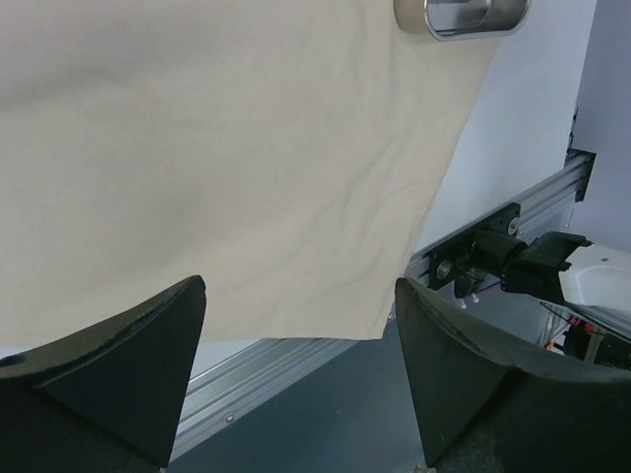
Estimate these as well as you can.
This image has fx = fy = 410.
How far is pixel (x=323, y=138) to pixel (x=145, y=241) in inches? A rough figure will do.
7 in
Camera-to-pixel (x=354, y=297) range in inches? A rough figure will do.
19 in
Please give distance of pixel (x=289, y=217) from pixel (x=298, y=395). (in inches) A rough figure will do.
10 in
Nearer to camera: pixel (x=289, y=217), or pixel (x=174, y=21)?
pixel (x=174, y=21)
Roughly how much farther back than pixel (x=156, y=312) is pixel (x=323, y=138) in inches? A rough figure will do.
11 in
Give the depth of pixel (x=145, y=241) relative to the camera. (in inches) A rough figure will do.
13 in
Along the viewing direction, how far away is pixel (x=298, y=395) in inches? A rough figure will do.
20 in
